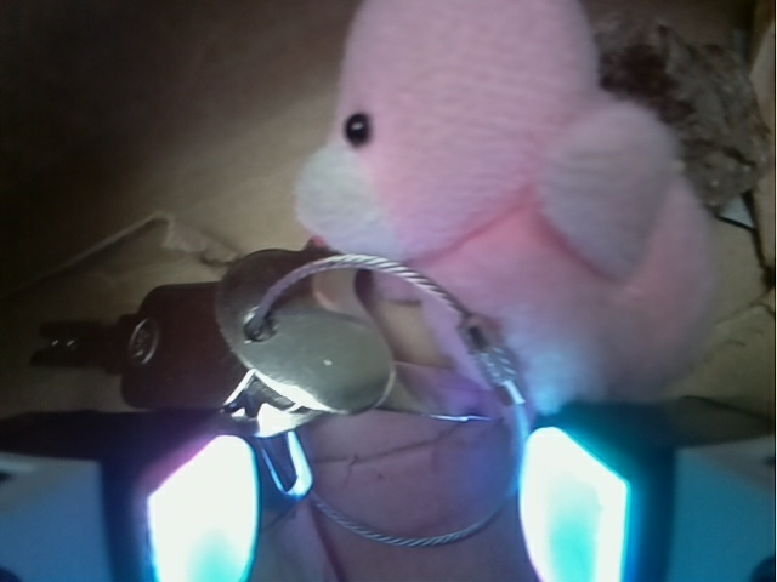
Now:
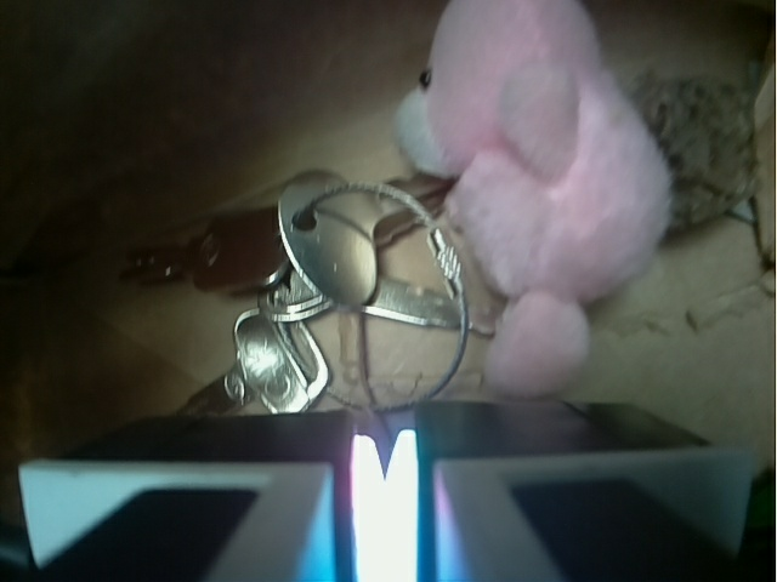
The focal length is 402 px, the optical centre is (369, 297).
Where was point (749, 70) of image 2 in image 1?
[734, 38]
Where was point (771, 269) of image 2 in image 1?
[773, 286]
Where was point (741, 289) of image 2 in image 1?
[741, 311]
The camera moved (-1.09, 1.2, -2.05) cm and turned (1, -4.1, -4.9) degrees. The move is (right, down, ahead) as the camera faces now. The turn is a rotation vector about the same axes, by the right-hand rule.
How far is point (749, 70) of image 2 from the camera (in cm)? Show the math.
Same point in image 1: (734, 38)
Lens distortion: too large to triangulate
Estimated depth ≈ 8.8 cm
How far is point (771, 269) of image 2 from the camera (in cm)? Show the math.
Same point in image 1: (773, 286)
Lens distortion: too large to triangulate
Estimated depth ≈ 8.3 cm
